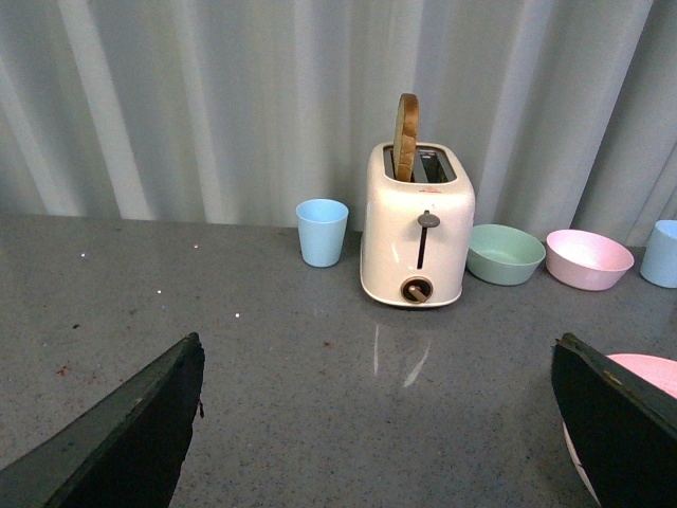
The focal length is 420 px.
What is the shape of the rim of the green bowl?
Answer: Round
Where along the depth axis is the spot at pixel (x=167, y=445), counting from the camera?
Answer: 8.2 cm
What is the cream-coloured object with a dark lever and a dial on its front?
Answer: A toaster
Could you estimate how far the grey bench located at (x=264, y=359) is from the camera?
Answer: 47.8 cm
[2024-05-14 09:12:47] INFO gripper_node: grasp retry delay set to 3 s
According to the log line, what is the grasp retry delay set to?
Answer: The grasp retry delay is set to 3 s.
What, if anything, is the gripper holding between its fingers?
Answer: Nothing
